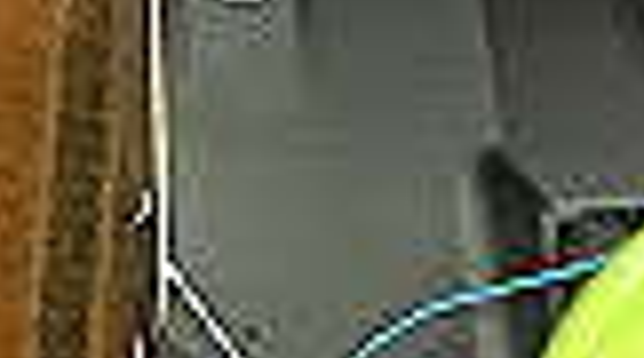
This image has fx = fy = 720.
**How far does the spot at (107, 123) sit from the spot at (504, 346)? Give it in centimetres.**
Somewhere around 46.2 centimetres.

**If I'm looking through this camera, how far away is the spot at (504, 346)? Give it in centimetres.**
That's 42.1 centimetres.

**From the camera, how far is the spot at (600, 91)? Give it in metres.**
0.540 metres from the camera.

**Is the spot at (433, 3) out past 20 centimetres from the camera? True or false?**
true

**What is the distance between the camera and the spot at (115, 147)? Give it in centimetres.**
About 72.1 centimetres from the camera.

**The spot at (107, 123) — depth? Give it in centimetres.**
72.1 centimetres, roughly.

